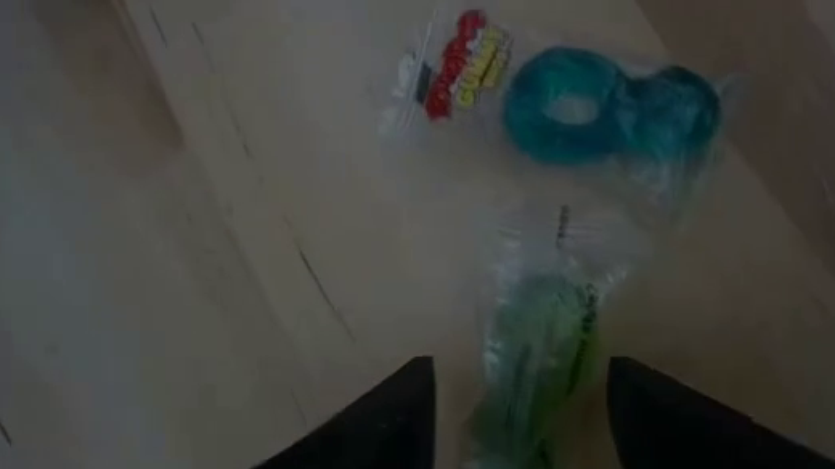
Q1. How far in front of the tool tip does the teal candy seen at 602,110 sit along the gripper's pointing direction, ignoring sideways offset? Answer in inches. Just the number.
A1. 0.8

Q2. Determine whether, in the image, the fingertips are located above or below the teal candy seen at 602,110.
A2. below

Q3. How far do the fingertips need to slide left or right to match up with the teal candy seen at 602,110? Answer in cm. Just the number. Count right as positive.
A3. 1.6

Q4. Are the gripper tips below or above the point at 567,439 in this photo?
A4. above

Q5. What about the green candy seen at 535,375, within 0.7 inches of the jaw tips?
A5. yes

